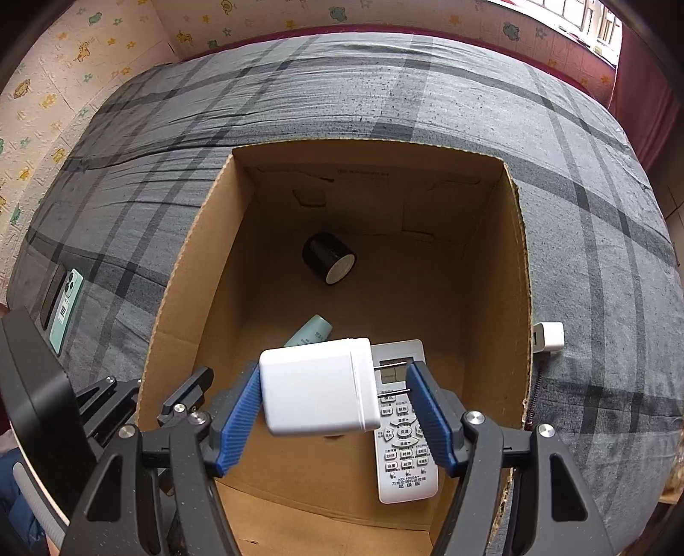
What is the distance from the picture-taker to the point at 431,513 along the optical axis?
0.163 metres

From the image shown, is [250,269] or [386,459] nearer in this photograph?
[386,459]

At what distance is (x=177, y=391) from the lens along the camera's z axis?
145 mm

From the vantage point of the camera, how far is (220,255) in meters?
0.185

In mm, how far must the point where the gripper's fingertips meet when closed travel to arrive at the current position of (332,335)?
103

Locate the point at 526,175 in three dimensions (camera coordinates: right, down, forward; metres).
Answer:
(0.260, -0.167, 0.265)

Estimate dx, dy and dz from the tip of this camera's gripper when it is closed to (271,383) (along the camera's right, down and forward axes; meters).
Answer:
(-0.029, 0.001, -0.023)

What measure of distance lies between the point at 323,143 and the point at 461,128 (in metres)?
0.278

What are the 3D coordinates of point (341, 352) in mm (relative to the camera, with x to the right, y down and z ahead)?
(2, 23, 107)

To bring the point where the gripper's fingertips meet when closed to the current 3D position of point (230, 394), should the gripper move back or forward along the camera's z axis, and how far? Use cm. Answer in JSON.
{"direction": "back", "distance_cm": 3.8}

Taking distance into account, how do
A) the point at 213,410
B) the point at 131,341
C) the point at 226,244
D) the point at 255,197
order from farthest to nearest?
the point at 131,341
the point at 255,197
the point at 226,244
the point at 213,410

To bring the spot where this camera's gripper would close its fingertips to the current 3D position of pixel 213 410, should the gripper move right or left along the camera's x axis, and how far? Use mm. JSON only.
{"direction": "left", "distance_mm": 47}

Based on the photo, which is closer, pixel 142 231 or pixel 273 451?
pixel 273 451

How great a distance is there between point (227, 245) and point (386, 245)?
0.149 m

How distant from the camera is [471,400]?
0.568 feet

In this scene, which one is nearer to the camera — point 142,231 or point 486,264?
point 486,264

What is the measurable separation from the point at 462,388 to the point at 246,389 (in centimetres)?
18.2

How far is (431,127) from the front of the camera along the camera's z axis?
0.307 meters

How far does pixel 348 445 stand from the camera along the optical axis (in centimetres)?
19.8

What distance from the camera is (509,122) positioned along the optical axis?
0.302 meters

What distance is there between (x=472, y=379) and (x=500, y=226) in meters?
0.118

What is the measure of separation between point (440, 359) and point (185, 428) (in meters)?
0.200

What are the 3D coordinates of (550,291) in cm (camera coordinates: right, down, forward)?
(22.8, -0.5, 21.4)

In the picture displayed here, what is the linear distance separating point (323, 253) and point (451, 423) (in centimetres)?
17.9

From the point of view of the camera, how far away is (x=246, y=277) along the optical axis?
24.0cm

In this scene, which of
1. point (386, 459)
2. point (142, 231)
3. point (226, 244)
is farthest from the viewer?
point (142, 231)

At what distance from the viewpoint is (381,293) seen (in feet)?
0.783
